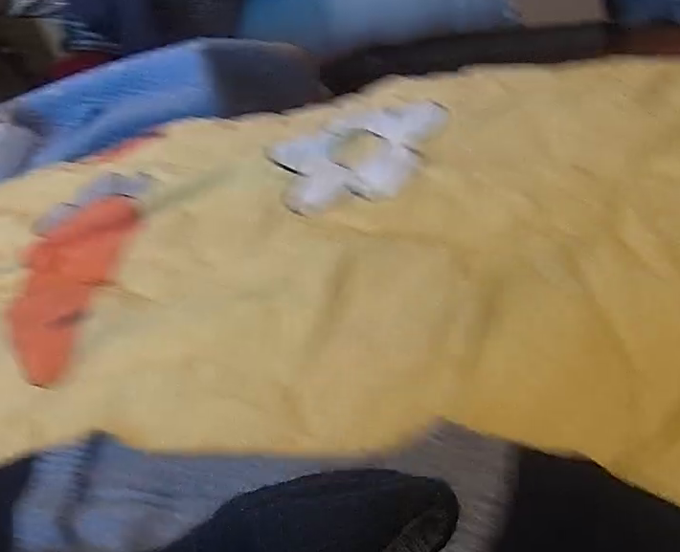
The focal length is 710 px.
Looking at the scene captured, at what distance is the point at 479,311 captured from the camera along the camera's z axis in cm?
29.3

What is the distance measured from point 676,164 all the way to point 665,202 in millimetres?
32

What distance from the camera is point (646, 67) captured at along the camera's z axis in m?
0.41

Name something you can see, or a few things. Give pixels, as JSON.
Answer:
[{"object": "sock", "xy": [350, 529]}]

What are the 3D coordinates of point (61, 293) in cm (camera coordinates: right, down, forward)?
(-16.3, 0.6, 40.0)

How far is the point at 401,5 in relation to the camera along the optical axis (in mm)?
1430

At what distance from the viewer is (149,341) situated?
13.64 inches

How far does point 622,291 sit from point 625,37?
1.48 meters

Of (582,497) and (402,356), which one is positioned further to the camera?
(402,356)

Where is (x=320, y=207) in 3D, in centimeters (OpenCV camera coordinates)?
(-1.0, -3.7, 38.1)

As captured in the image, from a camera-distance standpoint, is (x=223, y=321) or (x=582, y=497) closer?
(x=582, y=497)

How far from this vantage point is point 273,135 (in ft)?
1.51

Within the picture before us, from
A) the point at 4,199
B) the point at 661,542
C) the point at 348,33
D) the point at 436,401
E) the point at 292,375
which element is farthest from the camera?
the point at 348,33

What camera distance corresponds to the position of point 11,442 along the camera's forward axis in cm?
32.8

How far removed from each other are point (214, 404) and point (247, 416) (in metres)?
0.02

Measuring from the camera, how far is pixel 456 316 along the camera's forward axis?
11.61 inches

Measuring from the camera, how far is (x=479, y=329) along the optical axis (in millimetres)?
287

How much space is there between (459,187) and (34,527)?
0.26 m
